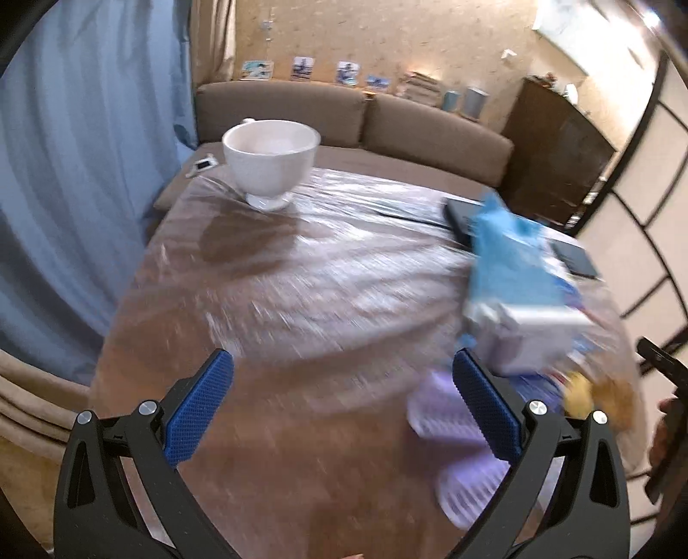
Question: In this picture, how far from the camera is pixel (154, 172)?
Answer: 84 centimetres

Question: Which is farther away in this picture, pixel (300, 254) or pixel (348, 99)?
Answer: Pixel (348, 99)

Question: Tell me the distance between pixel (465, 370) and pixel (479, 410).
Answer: 2 centimetres

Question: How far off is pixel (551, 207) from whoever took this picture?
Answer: 139 centimetres

